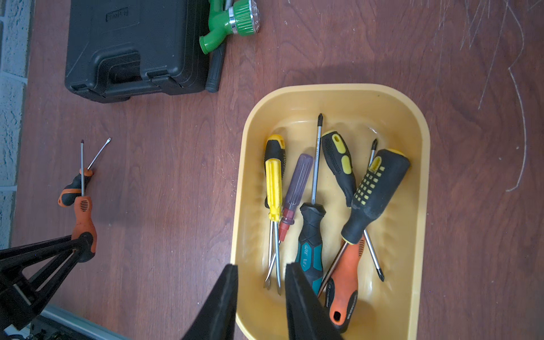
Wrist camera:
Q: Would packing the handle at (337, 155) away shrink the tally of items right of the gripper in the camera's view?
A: yes
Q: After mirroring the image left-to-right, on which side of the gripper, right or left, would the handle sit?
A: left
